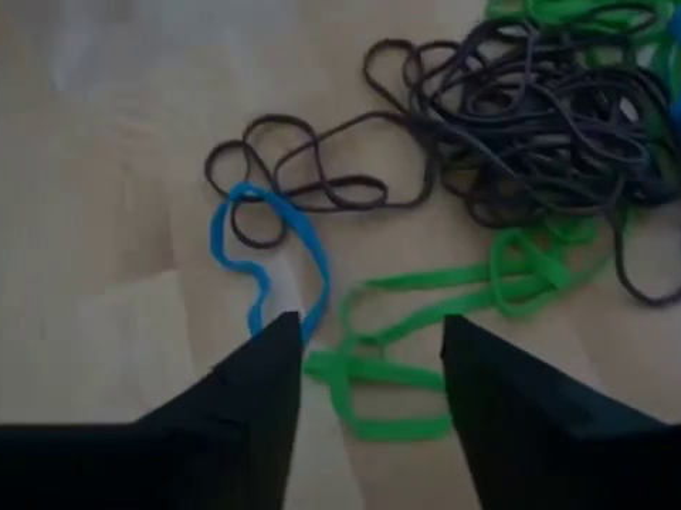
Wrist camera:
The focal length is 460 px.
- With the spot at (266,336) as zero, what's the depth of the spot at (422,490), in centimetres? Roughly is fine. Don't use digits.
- five centimetres
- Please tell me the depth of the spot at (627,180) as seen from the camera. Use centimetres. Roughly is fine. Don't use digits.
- seventeen centimetres
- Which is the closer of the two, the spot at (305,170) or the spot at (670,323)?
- the spot at (670,323)
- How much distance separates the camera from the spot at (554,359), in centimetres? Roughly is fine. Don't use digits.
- fifteen centimetres
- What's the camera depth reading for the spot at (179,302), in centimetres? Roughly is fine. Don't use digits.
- seventeen centimetres
